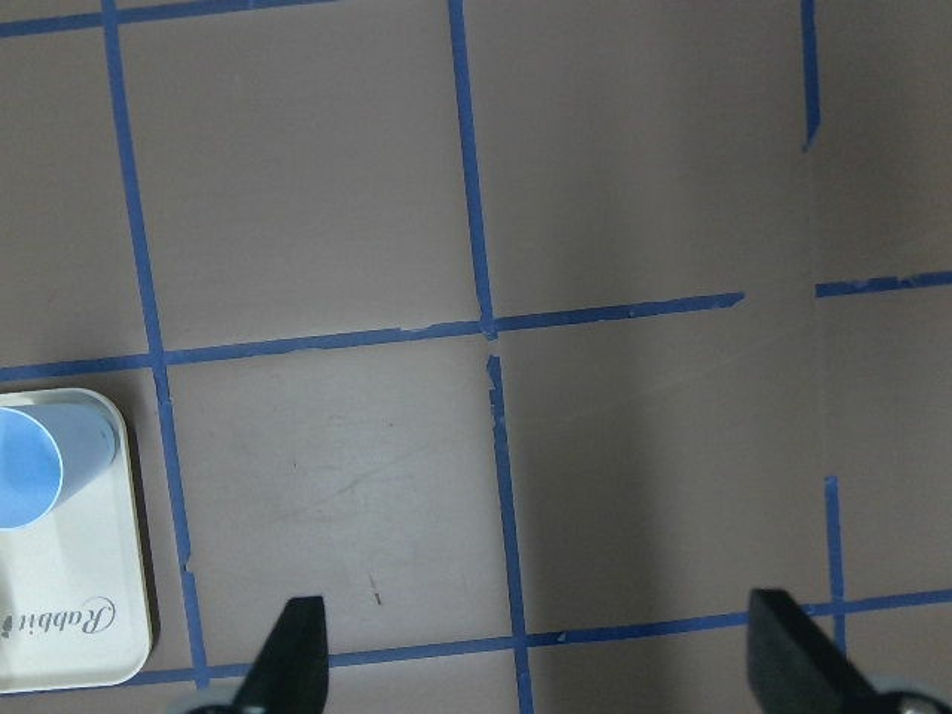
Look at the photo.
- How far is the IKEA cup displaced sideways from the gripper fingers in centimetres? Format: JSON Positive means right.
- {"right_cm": -27.3}
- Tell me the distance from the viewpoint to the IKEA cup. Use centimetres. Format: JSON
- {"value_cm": 42.0}
